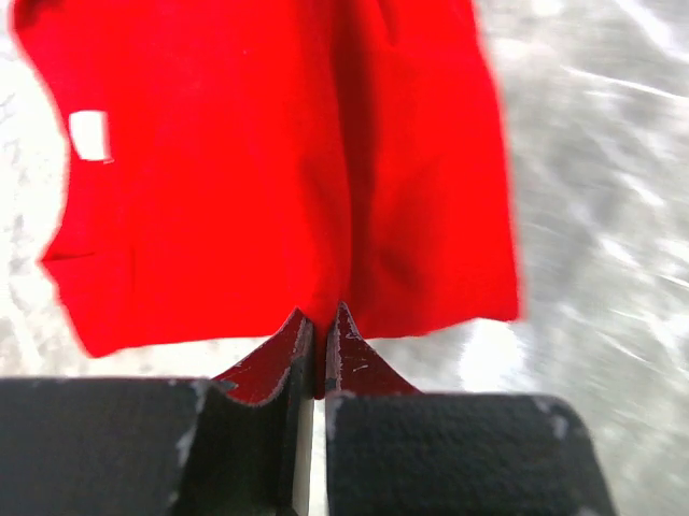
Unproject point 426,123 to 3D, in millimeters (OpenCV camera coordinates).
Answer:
(39, -64, 196)

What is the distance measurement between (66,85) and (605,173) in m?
0.297

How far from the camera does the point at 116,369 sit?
0.253 m

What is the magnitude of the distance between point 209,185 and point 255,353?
0.157 m

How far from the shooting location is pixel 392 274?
0.658ft

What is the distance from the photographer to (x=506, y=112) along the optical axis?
21.0cm

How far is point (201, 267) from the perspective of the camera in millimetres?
233

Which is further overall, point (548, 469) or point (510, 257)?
point (510, 257)

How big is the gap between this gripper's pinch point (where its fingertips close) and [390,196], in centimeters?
7.5

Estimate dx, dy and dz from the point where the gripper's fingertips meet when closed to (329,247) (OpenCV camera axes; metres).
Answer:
(0.001, -0.023, 0.009)

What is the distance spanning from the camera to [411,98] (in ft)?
0.643

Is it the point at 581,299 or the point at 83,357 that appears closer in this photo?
the point at 581,299

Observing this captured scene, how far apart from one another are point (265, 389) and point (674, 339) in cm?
21.8

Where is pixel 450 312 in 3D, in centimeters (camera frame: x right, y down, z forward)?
(5.2, 2.5, 20.3)

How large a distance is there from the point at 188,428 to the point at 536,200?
212mm

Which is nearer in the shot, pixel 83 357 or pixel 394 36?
pixel 394 36

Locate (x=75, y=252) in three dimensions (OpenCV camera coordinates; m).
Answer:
(-0.158, -0.005, 0.247)

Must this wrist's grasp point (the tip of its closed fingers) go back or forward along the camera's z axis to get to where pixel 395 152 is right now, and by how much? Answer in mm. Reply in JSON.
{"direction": "forward", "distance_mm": 49}

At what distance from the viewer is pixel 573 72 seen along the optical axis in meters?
0.204

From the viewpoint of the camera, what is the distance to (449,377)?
0.726 feet

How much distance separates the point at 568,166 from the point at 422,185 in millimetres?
76

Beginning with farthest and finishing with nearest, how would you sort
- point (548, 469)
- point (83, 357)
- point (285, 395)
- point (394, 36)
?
point (83, 357)
point (394, 36)
point (285, 395)
point (548, 469)

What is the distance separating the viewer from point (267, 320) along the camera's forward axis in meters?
0.228

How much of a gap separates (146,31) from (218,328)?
16.9 centimetres

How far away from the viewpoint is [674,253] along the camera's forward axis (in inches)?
7.90

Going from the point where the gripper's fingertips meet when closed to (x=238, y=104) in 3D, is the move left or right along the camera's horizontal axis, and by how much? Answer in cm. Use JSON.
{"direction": "left", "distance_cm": 4.9}

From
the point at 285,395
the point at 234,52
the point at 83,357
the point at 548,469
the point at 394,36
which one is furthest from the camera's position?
the point at 83,357
